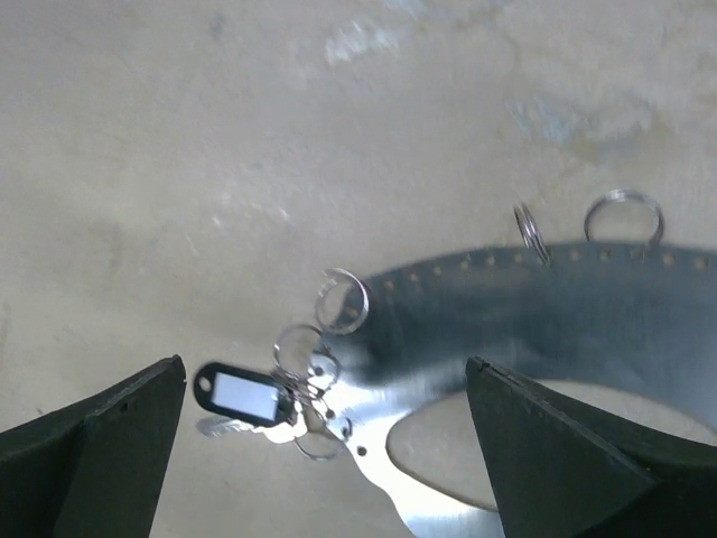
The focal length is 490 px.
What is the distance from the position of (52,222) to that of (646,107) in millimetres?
259

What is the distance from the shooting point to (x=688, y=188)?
16.7 cm

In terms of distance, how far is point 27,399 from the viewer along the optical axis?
23.9 centimetres

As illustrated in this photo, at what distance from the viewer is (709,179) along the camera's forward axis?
16.5cm

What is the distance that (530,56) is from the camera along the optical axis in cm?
17.7

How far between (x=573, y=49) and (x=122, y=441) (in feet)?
0.605

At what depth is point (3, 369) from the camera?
242 mm

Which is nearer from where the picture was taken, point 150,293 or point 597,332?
point 597,332

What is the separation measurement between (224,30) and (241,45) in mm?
11

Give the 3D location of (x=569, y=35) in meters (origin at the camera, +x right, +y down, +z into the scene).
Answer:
(0.074, -0.082, 0.174)

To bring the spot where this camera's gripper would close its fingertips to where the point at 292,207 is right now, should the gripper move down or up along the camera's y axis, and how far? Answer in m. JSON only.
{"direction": "up", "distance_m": 0.053}

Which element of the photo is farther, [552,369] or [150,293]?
[150,293]

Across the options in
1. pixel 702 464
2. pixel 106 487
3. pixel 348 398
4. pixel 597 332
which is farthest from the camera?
pixel 348 398

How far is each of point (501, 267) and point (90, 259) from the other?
187 millimetres

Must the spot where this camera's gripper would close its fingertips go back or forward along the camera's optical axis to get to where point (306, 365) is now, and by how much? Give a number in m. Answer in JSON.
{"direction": "forward", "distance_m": 0.054}

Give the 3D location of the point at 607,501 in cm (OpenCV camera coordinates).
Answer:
(3.8, 3.6, 7.6)

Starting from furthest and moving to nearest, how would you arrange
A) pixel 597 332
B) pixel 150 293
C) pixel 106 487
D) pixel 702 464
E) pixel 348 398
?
pixel 150 293 > pixel 348 398 > pixel 597 332 > pixel 106 487 > pixel 702 464

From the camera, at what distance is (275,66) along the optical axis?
0.201 meters

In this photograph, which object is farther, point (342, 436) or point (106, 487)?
point (342, 436)

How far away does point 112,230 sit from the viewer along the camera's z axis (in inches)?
8.78

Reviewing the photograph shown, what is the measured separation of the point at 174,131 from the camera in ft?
0.700

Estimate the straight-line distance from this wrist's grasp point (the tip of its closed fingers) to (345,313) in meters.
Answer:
0.051

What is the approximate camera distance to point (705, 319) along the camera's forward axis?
167mm

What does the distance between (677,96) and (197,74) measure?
7.23 inches

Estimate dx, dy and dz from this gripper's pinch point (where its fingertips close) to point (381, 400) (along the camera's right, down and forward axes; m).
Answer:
(0.019, 0.024, 0.047)

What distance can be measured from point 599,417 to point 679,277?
94 mm

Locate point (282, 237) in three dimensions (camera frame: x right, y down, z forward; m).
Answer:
(-0.032, -0.013, 0.202)
